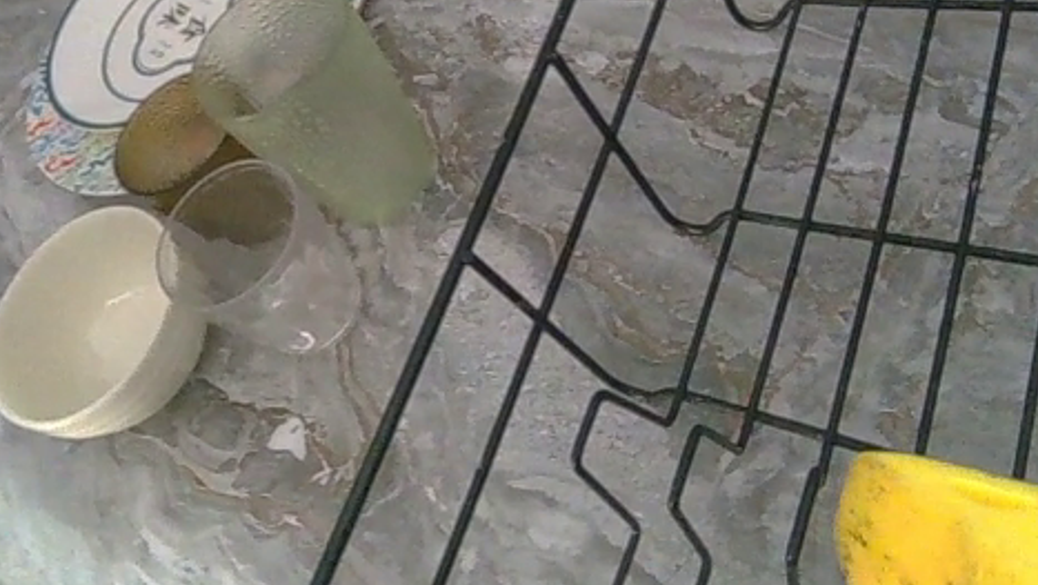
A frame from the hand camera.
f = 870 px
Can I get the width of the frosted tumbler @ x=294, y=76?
68 mm
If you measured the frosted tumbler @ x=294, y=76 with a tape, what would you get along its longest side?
128 mm
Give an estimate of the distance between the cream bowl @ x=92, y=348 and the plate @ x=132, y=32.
238 mm
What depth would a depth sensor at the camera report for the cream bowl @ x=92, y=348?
460 mm
